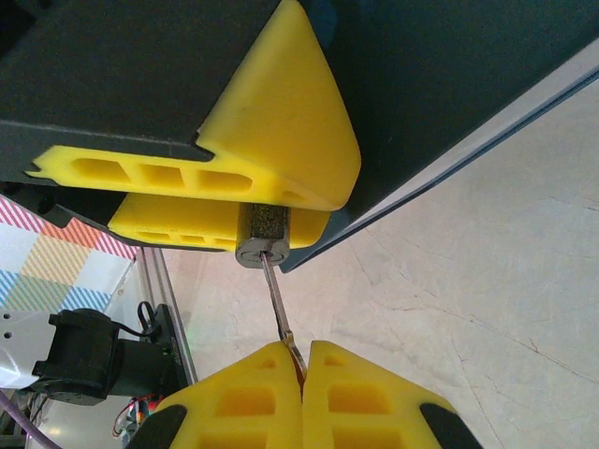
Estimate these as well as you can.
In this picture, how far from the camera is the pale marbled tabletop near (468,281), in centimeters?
22.6 cm
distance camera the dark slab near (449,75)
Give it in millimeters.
70 mm
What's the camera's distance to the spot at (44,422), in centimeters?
77.0 cm
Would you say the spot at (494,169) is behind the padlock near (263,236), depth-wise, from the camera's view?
yes
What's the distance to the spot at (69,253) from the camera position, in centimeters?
65.5 cm
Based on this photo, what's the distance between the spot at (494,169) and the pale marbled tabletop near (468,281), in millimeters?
76 mm
